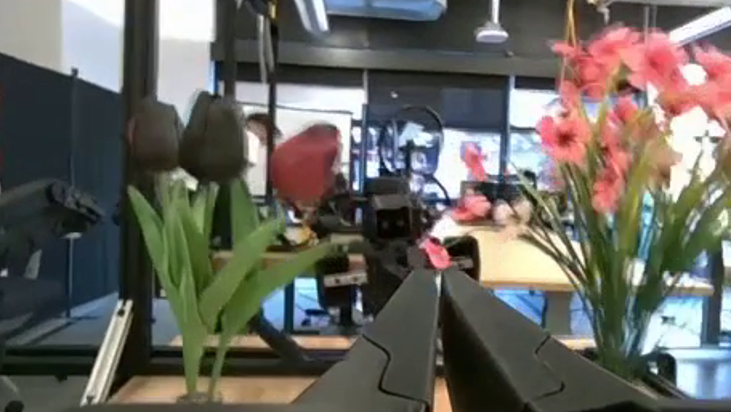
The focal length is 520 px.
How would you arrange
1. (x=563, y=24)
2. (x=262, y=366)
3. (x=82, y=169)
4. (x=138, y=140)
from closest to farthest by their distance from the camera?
(x=138, y=140)
(x=262, y=366)
(x=82, y=169)
(x=563, y=24)

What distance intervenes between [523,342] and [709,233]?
0.340m

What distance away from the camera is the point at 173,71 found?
15.373ft

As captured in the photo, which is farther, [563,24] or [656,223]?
[563,24]

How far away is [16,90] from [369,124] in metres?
2.877

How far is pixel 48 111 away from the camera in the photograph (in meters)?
3.338

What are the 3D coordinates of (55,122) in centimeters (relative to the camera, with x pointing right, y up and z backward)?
(-194.2, 52.5, -338.1)

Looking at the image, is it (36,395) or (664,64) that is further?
(36,395)

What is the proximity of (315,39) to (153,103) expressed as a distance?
4923 mm

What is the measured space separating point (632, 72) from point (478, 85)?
487.9cm

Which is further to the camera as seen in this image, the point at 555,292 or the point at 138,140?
the point at 555,292

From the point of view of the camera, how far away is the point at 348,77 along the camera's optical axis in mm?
5088

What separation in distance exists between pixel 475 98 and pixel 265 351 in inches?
180.73

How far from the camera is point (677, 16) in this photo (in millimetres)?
4770

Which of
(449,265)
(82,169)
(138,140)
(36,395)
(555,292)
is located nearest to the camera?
(138,140)

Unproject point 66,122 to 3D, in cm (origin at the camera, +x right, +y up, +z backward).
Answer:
(-192.9, 54.1, -348.3)

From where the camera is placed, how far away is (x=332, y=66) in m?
5.087

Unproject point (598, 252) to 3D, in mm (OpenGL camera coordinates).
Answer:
(168, -33, -363)

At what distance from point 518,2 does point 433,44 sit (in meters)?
0.902

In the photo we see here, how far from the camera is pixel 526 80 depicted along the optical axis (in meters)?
4.979

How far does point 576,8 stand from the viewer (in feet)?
15.967

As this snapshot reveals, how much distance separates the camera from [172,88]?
15.308 ft

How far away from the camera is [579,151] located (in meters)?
0.338
